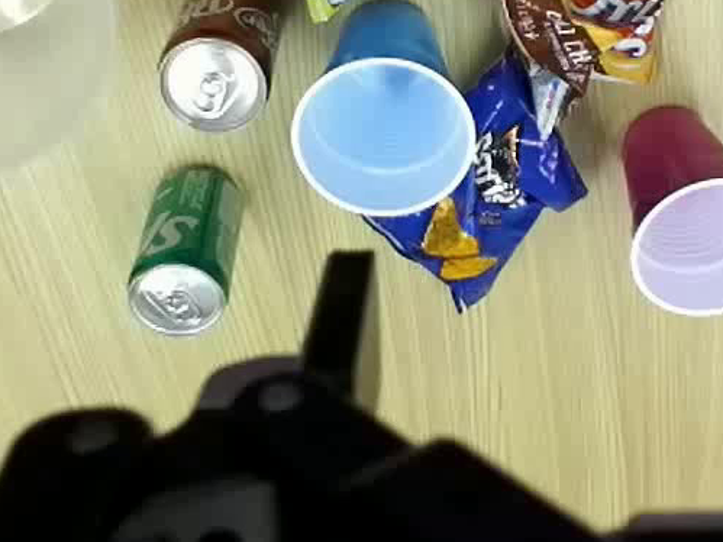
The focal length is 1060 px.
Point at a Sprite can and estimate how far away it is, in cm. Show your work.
Location: (194, 216)
Opposite edges: (141, 242), (232, 258)
Span in the image = √((232 − 141)² + (258 − 242)²) = 92 px
Actual span ≈ 5.3 cm
Distance from the camera = focal length × actual span ÷ span in the image = 1060 × 5.3 ÷ 92 = 61.1 cm
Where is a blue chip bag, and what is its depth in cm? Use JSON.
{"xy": [458, 238], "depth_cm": 65.3}
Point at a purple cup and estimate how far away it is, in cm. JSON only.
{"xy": [716, 226], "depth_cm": 65.8}
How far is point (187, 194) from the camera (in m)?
0.653
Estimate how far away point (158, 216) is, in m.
0.641
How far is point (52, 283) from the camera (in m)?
0.720
